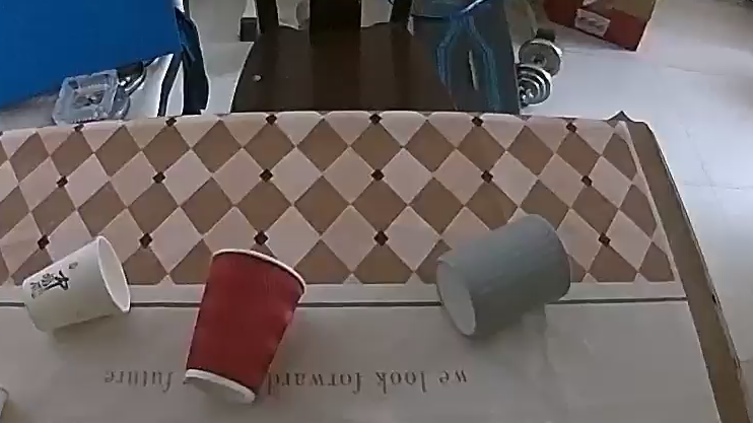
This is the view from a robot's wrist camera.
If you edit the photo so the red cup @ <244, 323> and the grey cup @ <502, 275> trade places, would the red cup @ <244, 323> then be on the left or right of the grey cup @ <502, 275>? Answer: right
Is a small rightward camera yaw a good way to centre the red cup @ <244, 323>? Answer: no
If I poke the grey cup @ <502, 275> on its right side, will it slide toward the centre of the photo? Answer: yes
